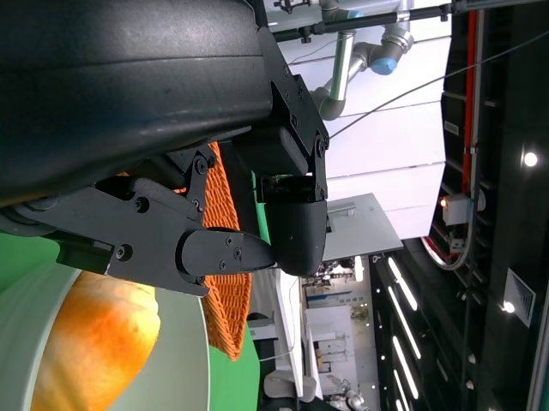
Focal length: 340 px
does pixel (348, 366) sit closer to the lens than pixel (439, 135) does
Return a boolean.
False
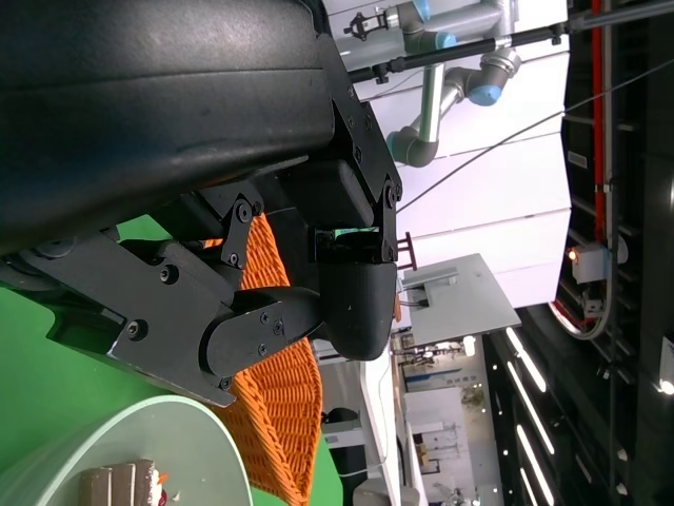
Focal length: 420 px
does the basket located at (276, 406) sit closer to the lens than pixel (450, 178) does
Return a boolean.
True
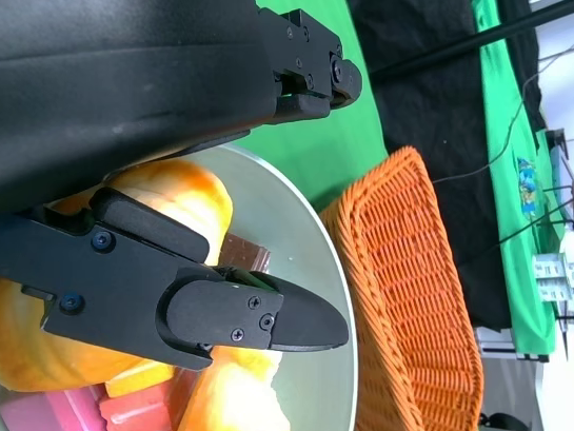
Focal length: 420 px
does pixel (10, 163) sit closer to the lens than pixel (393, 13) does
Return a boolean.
True
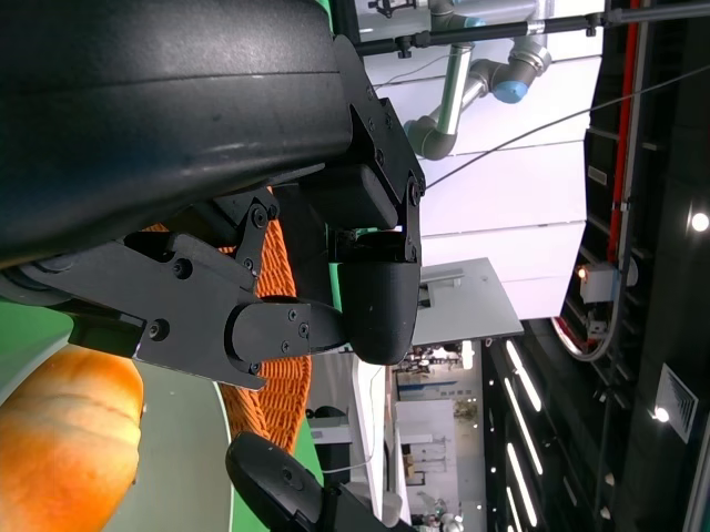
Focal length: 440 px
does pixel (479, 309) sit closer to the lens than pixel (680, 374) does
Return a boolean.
True
